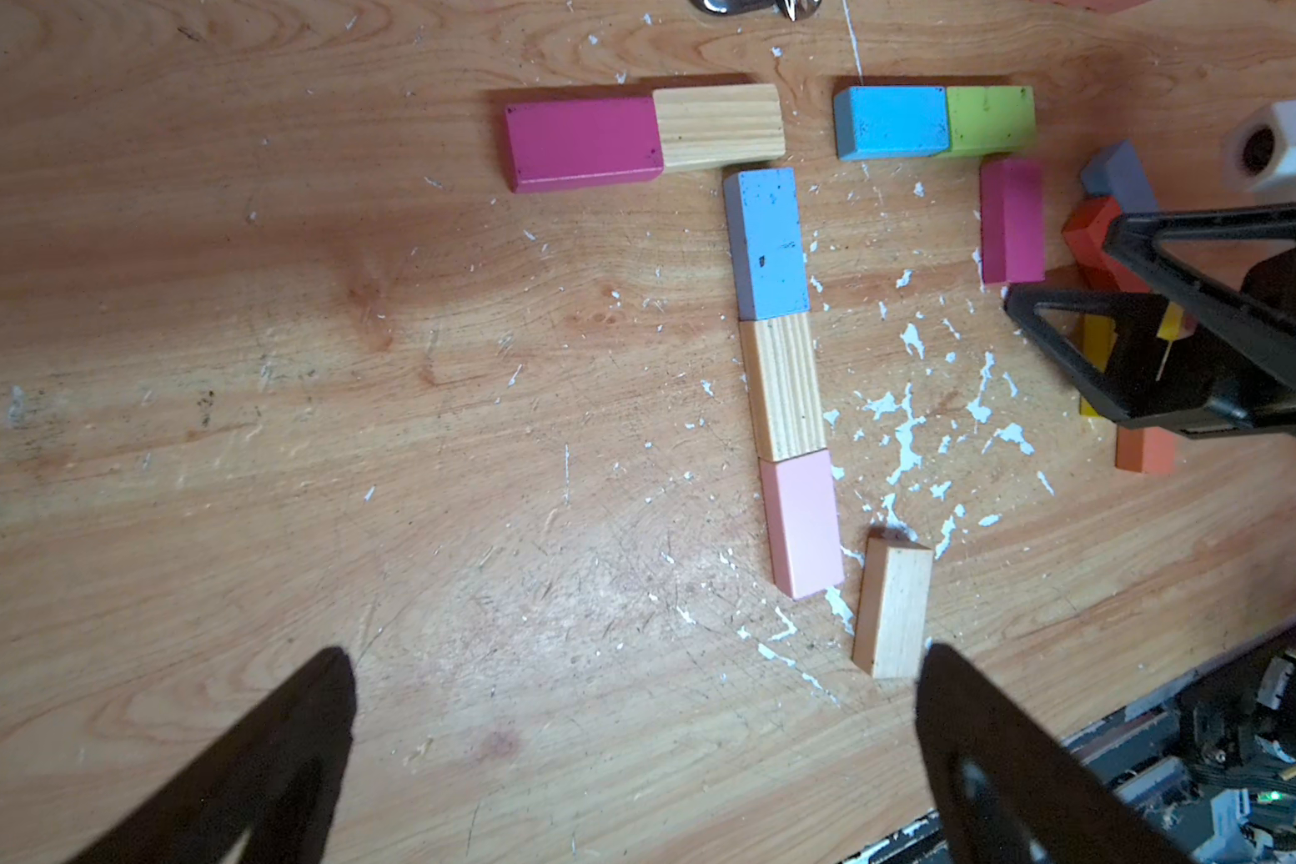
Would you say the plain wood block at [779, 347] is wider than 5.7 centimetres?
No.

Distance between the green block at [990, 114] and the pale pink block at [796, 483] please
20.4 centimetres.

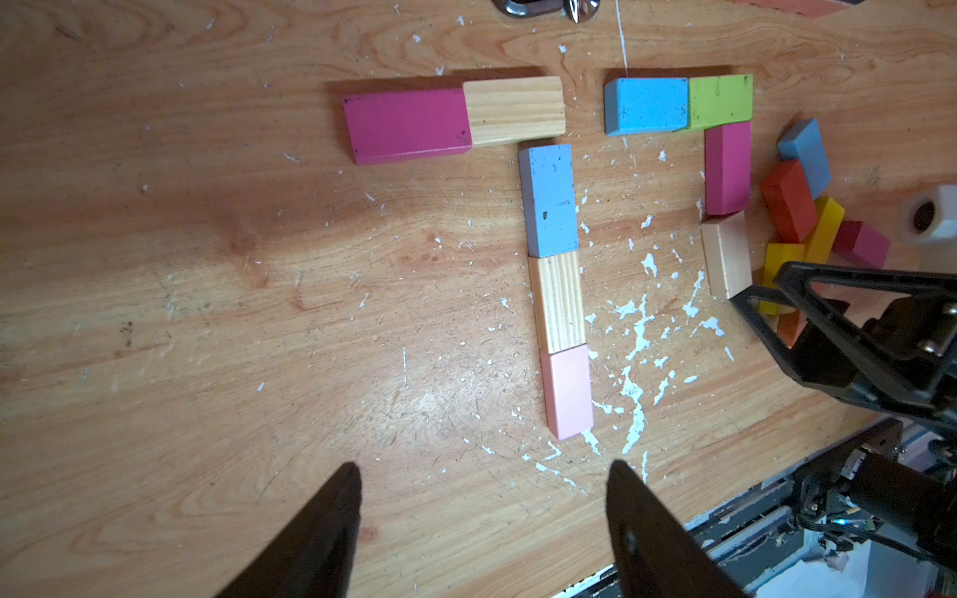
Would you say the dusty blue block at [550, 217] is wider than 5 centimetres?
No.

Distance between the pale pink block at [566, 372] and the plain wood block at [516, 108] please
15.5 centimetres.

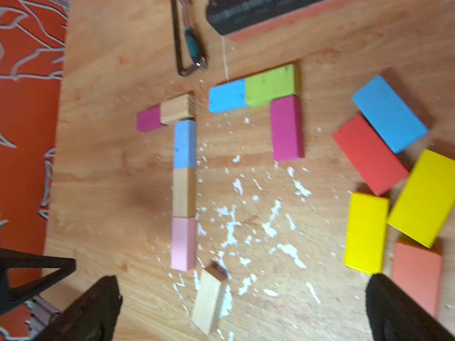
Would you say the magenta block at [284, 107] is wider than 1 centimetre?
Yes.

Distance between the red block at [377, 164] and the magenta block at [284, 107] please
10.2 centimetres.

